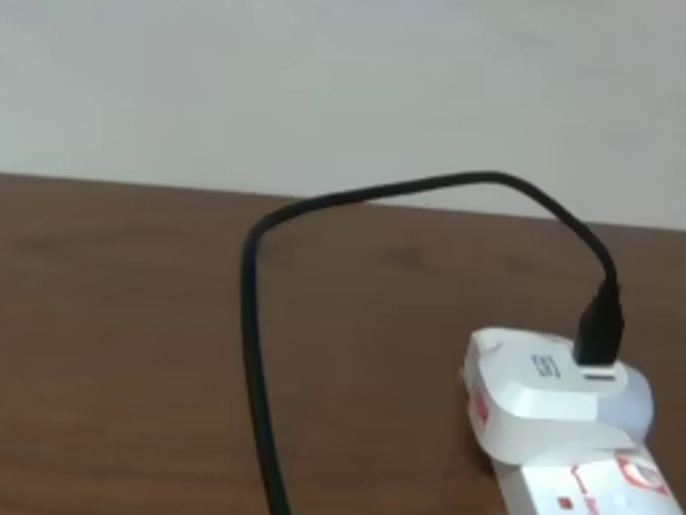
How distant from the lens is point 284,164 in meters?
0.618

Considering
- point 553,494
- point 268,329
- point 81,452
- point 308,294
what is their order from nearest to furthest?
1. point 553,494
2. point 81,452
3. point 268,329
4. point 308,294

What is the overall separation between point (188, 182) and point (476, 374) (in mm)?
321

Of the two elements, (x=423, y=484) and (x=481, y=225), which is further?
(x=481, y=225)

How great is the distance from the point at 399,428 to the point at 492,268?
0.606 feet

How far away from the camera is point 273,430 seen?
14.90 inches

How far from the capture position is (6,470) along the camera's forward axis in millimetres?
334

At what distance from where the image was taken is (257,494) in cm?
34.0

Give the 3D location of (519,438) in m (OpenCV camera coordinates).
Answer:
(0.069, 0.072, 0.341)

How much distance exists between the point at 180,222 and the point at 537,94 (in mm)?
259

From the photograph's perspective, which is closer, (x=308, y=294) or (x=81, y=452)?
(x=81, y=452)

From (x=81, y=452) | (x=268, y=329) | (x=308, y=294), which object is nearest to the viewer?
(x=81, y=452)

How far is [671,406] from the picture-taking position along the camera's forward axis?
434 mm

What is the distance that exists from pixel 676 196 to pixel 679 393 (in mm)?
242

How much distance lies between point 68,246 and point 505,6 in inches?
12.51

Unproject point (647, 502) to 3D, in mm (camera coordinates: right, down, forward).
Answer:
(114, 92, 323)

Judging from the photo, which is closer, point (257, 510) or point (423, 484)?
point (257, 510)

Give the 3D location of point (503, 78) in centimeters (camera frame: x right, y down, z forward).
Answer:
(10.8, -12.0, 60.2)

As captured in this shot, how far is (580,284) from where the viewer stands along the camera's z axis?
54.3 cm

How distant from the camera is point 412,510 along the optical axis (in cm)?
34.3

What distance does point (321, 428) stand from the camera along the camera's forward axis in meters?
0.384

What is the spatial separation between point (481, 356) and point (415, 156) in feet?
0.931

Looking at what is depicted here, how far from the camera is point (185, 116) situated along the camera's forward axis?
0.599 metres
